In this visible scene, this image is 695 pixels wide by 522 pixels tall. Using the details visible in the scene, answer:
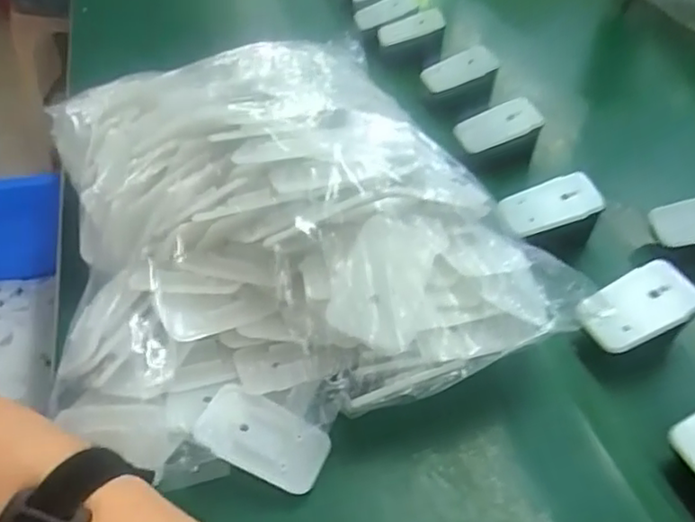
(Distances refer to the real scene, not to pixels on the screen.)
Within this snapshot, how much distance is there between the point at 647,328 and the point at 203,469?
0.27 metres

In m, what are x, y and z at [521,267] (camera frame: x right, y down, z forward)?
(0.096, 0.004, 0.353)

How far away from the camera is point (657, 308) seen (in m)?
0.38

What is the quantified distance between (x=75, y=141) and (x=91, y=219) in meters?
0.09

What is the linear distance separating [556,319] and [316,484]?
6.23 inches

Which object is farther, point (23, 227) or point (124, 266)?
point (23, 227)

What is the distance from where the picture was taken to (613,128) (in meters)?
0.78

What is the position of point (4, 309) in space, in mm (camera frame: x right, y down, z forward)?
(-376, 53, 700)

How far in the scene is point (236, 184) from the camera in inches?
14.76

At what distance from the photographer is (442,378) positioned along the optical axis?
34.0 cm

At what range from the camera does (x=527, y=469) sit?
338 mm

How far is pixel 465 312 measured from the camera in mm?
350

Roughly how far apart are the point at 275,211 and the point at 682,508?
0.897 feet

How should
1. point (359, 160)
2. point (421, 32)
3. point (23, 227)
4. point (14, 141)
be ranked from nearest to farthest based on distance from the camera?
point (359, 160)
point (421, 32)
point (23, 227)
point (14, 141)

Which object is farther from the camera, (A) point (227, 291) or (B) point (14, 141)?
(B) point (14, 141)

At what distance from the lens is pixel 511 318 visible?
1.145 ft

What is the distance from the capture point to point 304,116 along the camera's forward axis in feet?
1.28

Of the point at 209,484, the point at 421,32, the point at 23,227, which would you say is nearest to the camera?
the point at 209,484

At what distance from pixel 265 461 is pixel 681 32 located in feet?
2.26

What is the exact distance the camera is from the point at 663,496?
34.2 centimetres

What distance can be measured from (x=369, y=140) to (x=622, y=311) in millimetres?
185

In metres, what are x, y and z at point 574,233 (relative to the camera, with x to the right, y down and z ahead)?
(0.160, -0.019, 0.450)
